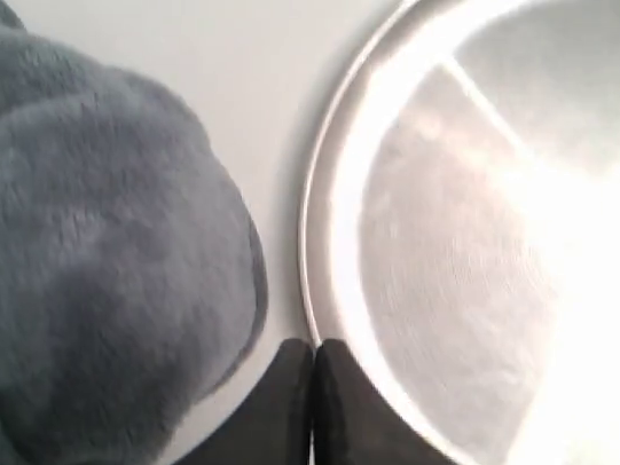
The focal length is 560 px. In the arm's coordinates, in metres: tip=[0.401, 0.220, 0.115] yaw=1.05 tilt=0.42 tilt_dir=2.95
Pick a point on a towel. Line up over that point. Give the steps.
Towel: at (78, 263)
Spot straight below the gripper: (345, 340)
Offset right in the picture ≈ -0.073 m
Offset up in the picture ≈ 0.031 m
Picture right, in the arm's axes = (cos(yaw), sin(yaw)) = (cos(1.05), sin(1.05)) = (0.498, 0.867)
Picture up, in the arm's axes = (-sin(yaw), cos(yaw)) = (-0.867, 0.498)
Move = offset right · picture right + offset up · picture up = -0.073 · (0.498, 0.867) + 0.031 · (-0.867, 0.498) = (-0.063, -0.048) m
Goal = tip + move = (0.401, 0.220) + (-0.063, -0.048) = (0.338, 0.172) m
Length of the move = √((-0.063)² + (-0.048)²) = 0.079 m
Lined up before moving (within 0.02 m)? 0.079 ≥ 0.02, so no
